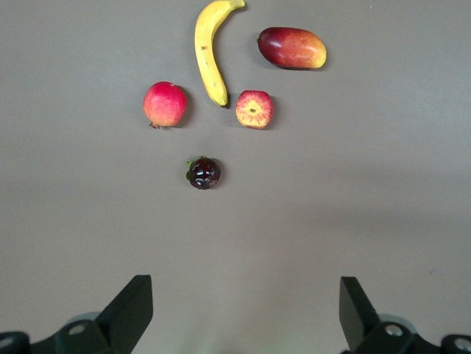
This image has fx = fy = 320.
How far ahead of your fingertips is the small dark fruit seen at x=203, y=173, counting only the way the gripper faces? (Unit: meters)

0.428 meters.

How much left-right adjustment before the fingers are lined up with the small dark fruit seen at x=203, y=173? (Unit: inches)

Left 4.1 inches.

